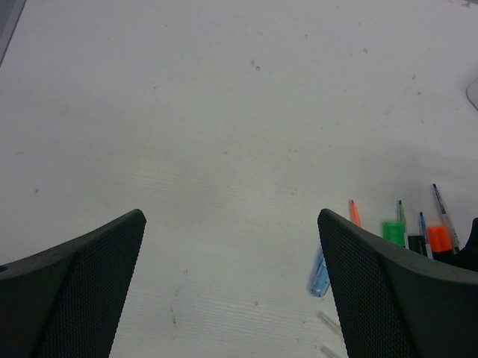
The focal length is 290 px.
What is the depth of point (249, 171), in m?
0.38
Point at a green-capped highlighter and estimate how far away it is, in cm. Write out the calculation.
Position in the image: (393, 229)
Endpoints: (383, 233), (404, 233)
Span in pixels = 404 - 383 = 21 px
True span ≈ 2.7 cm
Distance from the camera = focal length * true span / span in pixels = 290 * 2.7 / 21 = 37.3 cm
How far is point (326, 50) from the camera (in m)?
0.44
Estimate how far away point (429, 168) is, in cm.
43.2
